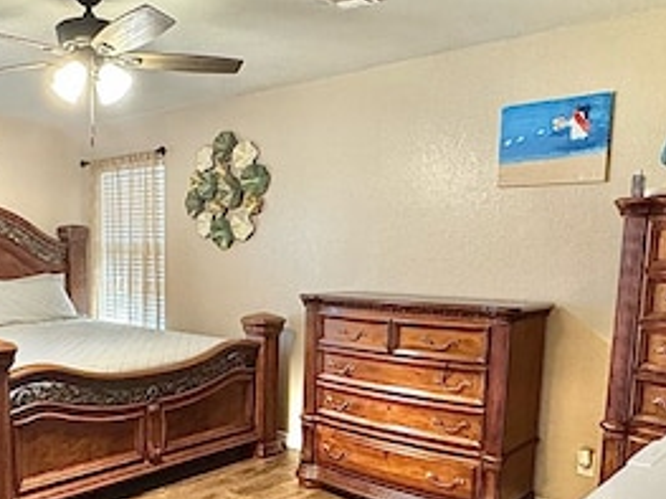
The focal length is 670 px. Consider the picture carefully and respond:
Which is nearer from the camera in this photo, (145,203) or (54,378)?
(54,378)

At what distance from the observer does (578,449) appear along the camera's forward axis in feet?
10.8

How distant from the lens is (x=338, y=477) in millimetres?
3481

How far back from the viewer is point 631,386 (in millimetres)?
2729

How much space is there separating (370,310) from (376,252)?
62cm

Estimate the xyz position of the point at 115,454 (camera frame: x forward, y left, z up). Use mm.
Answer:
(3208, 1140, -1070)

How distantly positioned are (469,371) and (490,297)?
0.55m

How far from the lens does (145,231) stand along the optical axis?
517 cm

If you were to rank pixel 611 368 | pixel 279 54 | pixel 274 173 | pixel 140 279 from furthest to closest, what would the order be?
pixel 140 279 → pixel 274 173 → pixel 279 54 → pixel 611 368

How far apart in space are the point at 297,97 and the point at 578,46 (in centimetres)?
161

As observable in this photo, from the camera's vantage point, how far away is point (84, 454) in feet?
10.1

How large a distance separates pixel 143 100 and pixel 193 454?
2.47 m

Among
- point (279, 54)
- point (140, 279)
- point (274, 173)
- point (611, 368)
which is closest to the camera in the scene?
point (611, 368)

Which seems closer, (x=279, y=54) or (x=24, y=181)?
(x=279, y=54)

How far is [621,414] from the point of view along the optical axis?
2.74 m

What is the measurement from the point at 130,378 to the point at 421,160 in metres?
1.94

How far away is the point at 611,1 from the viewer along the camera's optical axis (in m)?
3.10

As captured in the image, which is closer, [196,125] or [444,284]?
[444,284]

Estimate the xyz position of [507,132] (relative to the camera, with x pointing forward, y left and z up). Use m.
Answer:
(3.52, -0.80, 0.53)

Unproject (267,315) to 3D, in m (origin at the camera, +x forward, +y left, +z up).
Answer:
(4.22, 0.45, -0.44)

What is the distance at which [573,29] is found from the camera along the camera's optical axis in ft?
11.1

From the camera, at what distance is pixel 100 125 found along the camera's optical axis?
5383 mm

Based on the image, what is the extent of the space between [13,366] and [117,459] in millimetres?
740
